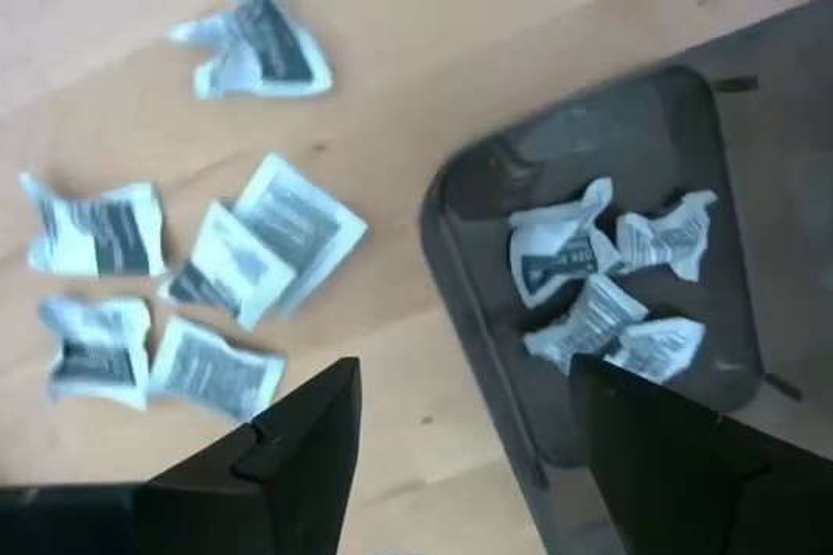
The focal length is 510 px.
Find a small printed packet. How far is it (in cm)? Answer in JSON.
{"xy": [98, 328], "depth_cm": 22.0}
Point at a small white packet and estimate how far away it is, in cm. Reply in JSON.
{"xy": [219, 375], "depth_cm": 23.2}
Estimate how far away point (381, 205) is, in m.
0.21
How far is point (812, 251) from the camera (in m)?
0.22
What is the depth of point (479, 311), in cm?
22.7
